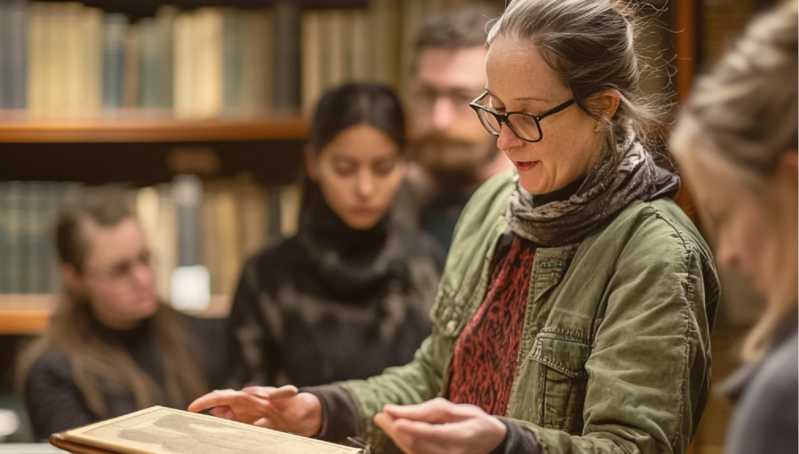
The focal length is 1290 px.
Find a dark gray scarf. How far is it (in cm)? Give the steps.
Location: (591, 197)
Opposite edges: (514, 232), (661, 168)
Apparent size = sqrt((661 - 514)^2 + (232 - 168)^2) = 160 px
Actual size ≈ 24.2 cm
Depth = focal length * actual size / apparent size = 1290 * 24.2 / 160 = 195.1 cm
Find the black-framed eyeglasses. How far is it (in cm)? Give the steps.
Location: (515, 120)
Opposite edges: (477, 117), (573, 103)
Apparent size = sqrt((573 - 477)^2 + (117 - 103)^2) = 97 px
Actual size ≈ 14.5 cm
Depth = focal length * actual size / apparent size = 1290 * 14.5 / 97 = 192.8 cm
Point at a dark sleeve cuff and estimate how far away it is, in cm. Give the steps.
Location: (336, 412)
Opposite edges: (323, 384), (348, 436)
Apparent size = sqrt((348 - 323)^2 + (436 - 384)^2) = 58 px
Actual size ≈ 9.4 cm
Depth = focal length * actual size / apparent size = 1290 * 9.4 / 58 = 209.1 cm
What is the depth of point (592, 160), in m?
1.95
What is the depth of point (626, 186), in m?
1.93
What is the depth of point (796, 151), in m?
1.67
